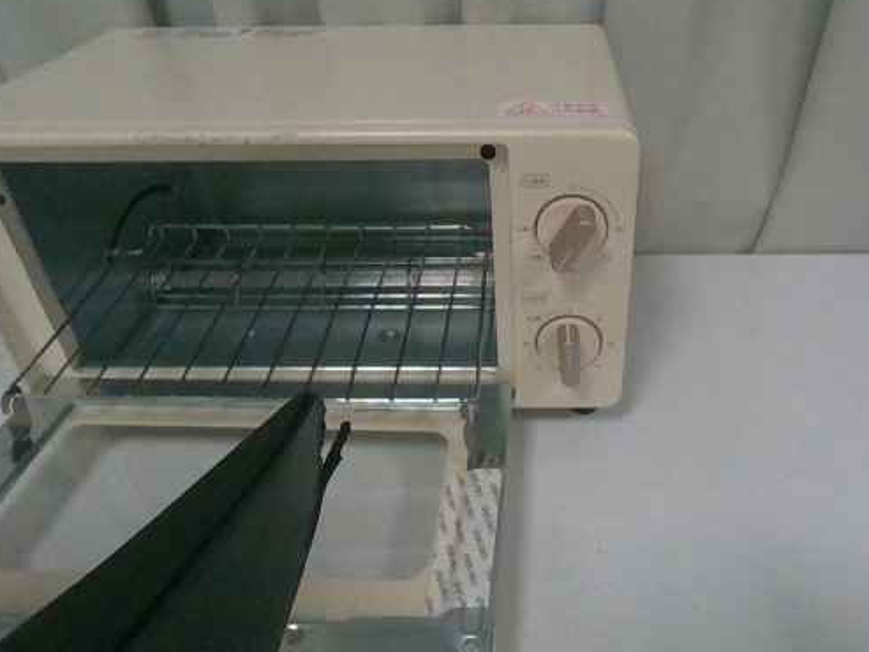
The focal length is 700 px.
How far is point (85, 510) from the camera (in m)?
0.36
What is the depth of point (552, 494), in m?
0.39
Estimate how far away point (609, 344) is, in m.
0.39
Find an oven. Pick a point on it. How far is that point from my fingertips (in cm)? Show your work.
Where the fingertips would meet: at (579, 395), depth ≈ 10.0 cm
Oven: at (219, 221), depth ≈ 53.1 cm
Ahead = object depth - fingertip depth = 53.1 - 10.0 = 43.1 cm
Right of the fingertips ≈ -24.0 cm
Down from the fingertips ≈ -3.5 cm
Straight-line distance = √(ahead² + right² + down²) = √(43.1² + (-24.0)² + (-3.5)²) = 49.5 cm
